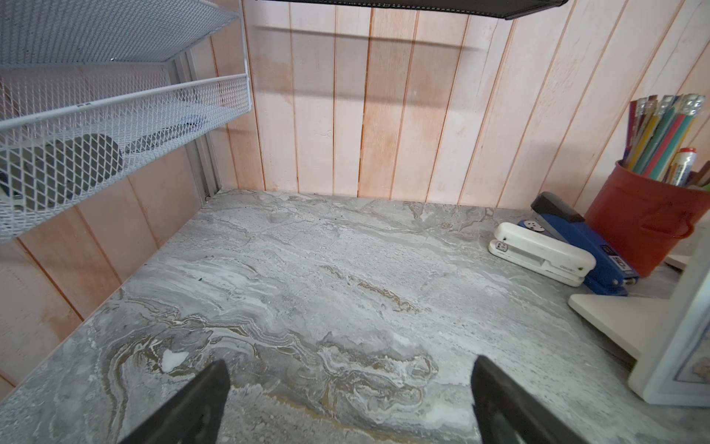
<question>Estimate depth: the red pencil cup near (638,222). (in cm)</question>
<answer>28.9</answer>
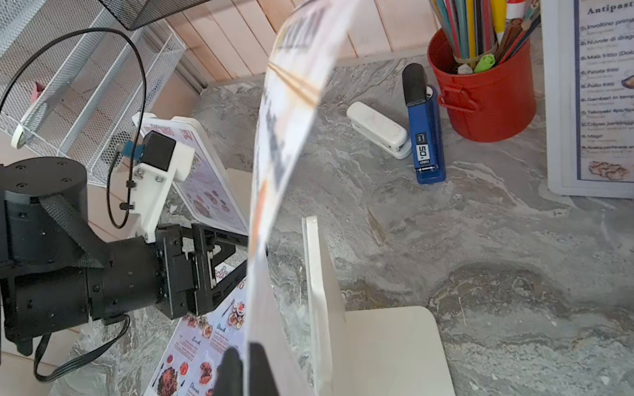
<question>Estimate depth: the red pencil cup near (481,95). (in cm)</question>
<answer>44.5</answer>
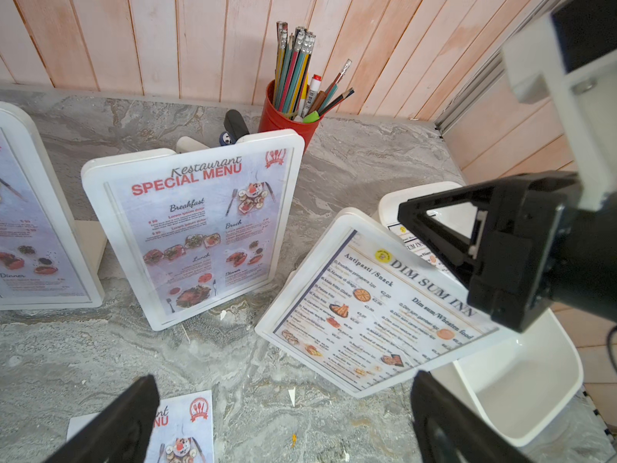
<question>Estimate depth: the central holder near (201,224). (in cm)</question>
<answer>22.1</answer>
